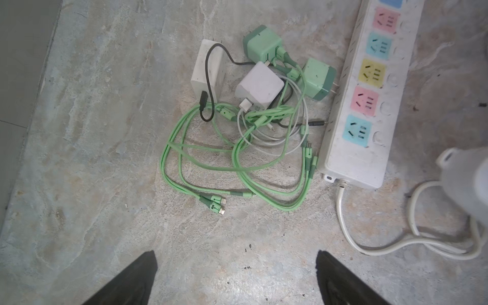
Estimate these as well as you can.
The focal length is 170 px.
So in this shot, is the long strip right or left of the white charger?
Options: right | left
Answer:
right
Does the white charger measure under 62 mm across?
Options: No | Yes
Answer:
Yes
